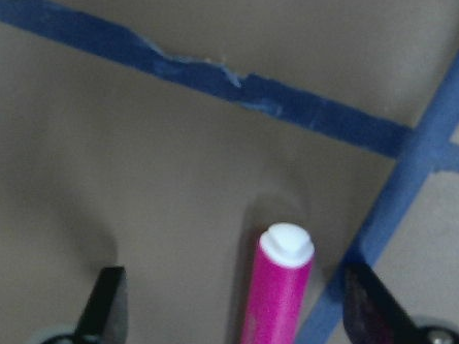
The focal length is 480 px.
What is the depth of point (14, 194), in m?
0.151
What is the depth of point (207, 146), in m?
0.138
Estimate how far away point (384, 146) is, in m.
0.134
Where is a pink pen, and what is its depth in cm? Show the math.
Location: (284, 252)
Edge pixels: (250, 290), (303, 299)
Size in pixels = sqrt((303 - 250)^2 + (299 - 290)^2) = 54 px
Real size: about 1.6 cm
Depth = focal length * real size / size in pixels = 480 * 1.6 / 54 = 14.2 cm
